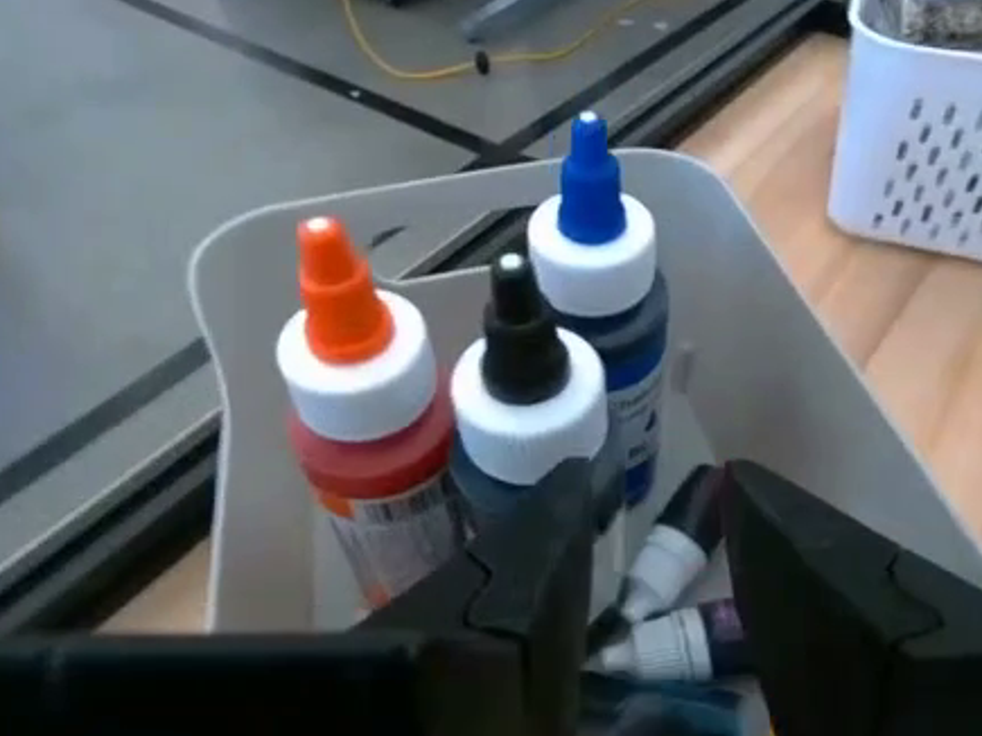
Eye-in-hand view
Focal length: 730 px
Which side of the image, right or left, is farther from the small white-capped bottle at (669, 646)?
Left

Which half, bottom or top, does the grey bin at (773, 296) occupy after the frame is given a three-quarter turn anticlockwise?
Bottom

